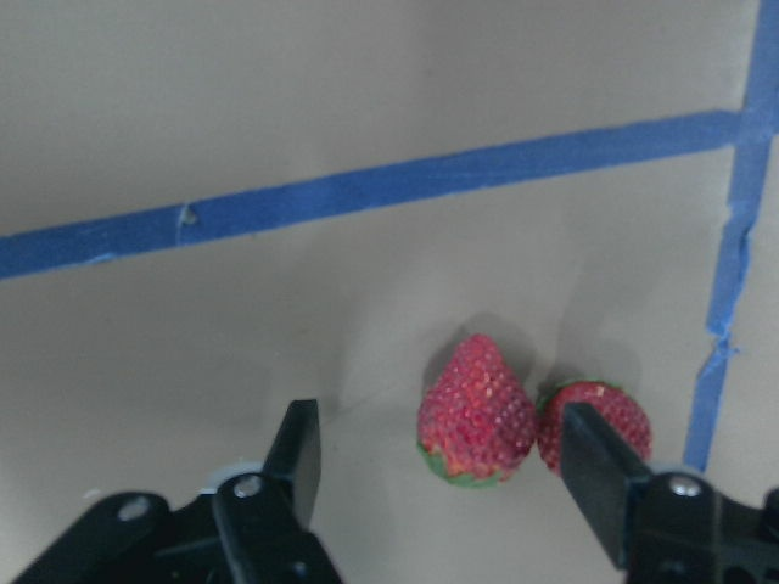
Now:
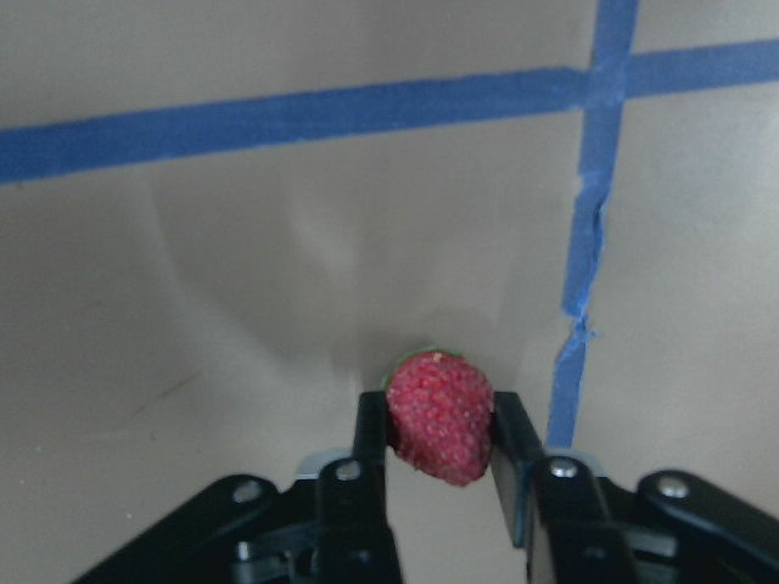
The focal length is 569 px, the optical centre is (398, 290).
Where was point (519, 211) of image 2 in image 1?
[670, 239]
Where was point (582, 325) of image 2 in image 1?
[725, 342]
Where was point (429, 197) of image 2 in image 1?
[590, 231]
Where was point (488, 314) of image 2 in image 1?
[637, 334]
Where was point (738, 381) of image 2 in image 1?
out of view
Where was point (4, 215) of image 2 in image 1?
[240, 261]
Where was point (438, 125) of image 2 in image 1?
[602, 168]
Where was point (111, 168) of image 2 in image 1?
[327, 218]
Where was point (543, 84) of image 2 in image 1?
[699, 126]
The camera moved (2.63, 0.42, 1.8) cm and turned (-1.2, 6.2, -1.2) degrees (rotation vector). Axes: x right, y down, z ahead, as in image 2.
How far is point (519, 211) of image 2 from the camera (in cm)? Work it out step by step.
Same point in image 1: (670, 239)
Lens distortion: small
Without the rotation = (670, 239) rotated by (1.2, -6.2, 1.2) degrees = (599, 234)
Disparity in x = 599 - 519 = 80 px
Pixels from centre = 599 - 398 = 201 px
Depth = (focal length * move right - pixels from centre * move ahead) / disparity = (569 * 2.63 - 201 * 1.8) / 80 = (1496.47 - 361.8) / 80 = 1134.67 / 80 = 14.2 cm
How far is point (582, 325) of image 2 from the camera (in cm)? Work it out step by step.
Same point in image 1: (725, 342)
Lens distortion: small
Without the rotation = (725, 342) rotated by (1.2, -6.2, 1.2) degrees = (646, 333)
Disparity in x = 646 - 582 = 64 px
Pixels from centre = 646 - 398 = 248 px
Depth = (focal length * move right - pixels from centre * move ahead) / disparity = (569 * 2.63 - 248 * 1.8) / 64 = (1496.47 - 446.4) / 64 = 1050.07 / 64 = 16.4 cm
